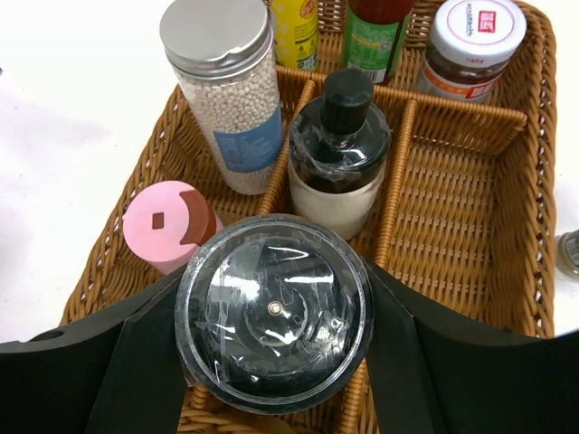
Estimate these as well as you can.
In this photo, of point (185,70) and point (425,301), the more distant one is point (185,70).
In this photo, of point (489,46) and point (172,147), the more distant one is point (172,147).
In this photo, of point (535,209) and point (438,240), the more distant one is point (438,240).
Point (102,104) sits 37.0 centimeters from the camera.
